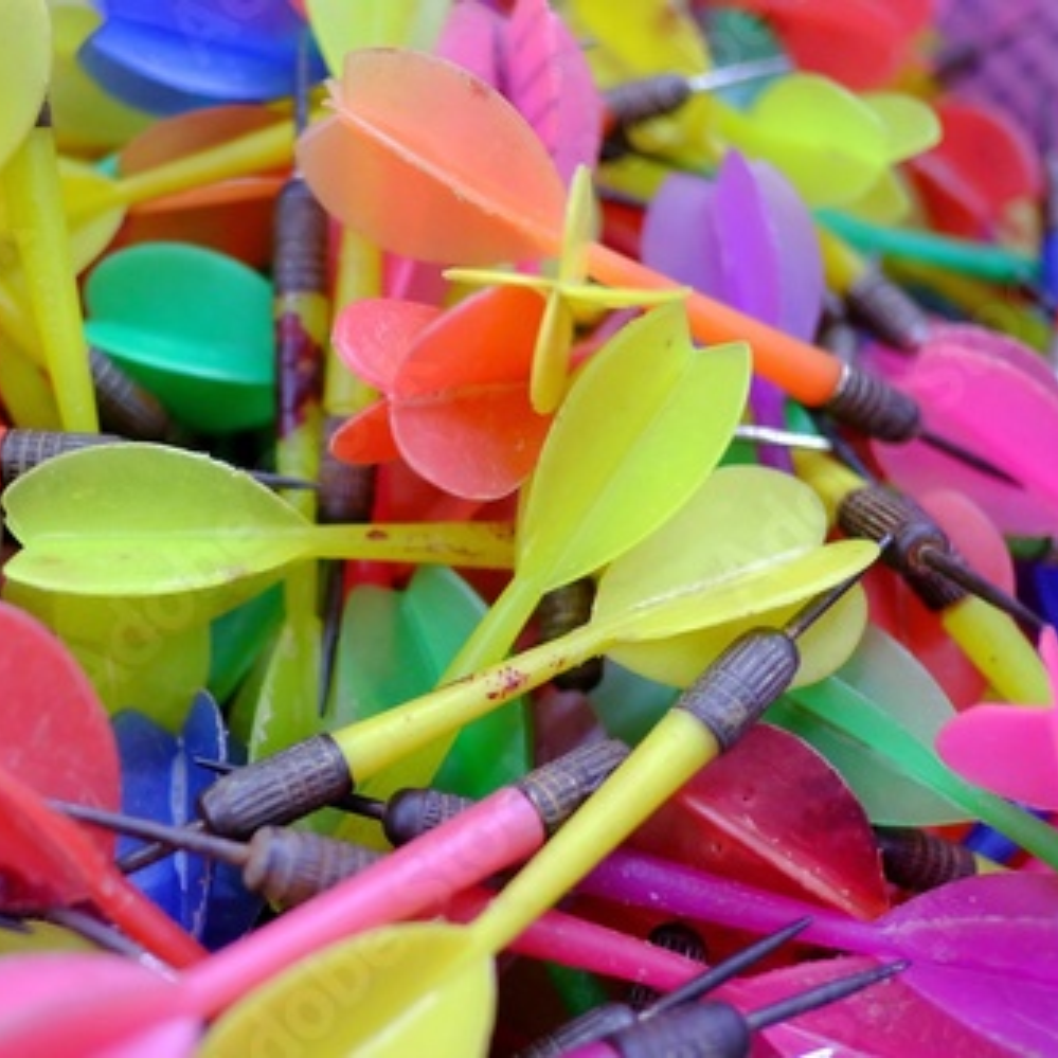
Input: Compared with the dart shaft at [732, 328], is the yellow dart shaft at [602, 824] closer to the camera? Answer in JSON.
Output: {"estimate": true}
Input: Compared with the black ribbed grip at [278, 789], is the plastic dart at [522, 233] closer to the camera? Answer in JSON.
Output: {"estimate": false}
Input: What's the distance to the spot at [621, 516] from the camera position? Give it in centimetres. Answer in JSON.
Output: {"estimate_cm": 33.3}
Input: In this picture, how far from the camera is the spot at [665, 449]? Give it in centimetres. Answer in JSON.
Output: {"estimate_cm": 33.1}
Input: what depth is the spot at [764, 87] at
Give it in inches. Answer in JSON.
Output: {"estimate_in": 18.1}
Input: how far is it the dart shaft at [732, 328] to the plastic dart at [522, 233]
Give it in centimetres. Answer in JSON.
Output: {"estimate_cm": 3.7}
